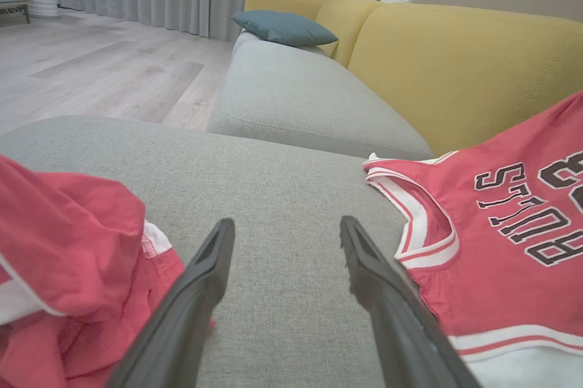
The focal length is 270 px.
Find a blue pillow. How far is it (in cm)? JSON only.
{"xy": [283, 27], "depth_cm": 144.1}
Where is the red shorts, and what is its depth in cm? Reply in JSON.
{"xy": [16, 267], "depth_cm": 10.4}
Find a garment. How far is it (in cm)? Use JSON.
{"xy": [511, 257], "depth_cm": 24.5}
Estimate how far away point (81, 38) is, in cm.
198.3
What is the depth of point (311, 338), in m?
0.173
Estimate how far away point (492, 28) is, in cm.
62.0
